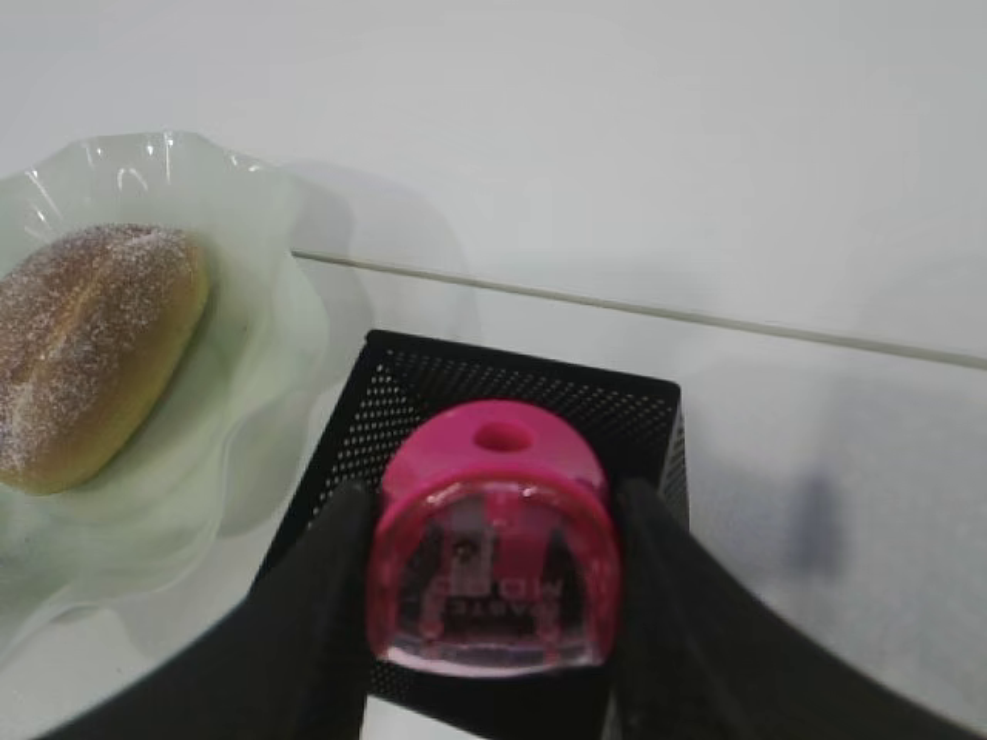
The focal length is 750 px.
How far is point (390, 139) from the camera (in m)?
0.37
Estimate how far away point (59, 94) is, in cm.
46.0
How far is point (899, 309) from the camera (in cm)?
26.5
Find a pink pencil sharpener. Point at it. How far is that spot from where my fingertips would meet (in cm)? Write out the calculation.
Where the fingertips would meet: at (489, 499), depth: about 12.1 cm
Pink pencil sharpener: at (495, 574), depth: about 10.7 cm
Ahead = object depth - fingertip depth = 10.7 - 12.1 = -1.4 cm
Right of the fingertips: about 0.1 cm
Down from the fingertips: about 0.7 cm
Total distance = sqrt(ahead^2 + right^2 + down^2) = sqrt((-1.4)^2 + 0.1^2 + 0.7^2) = 1.6 cm
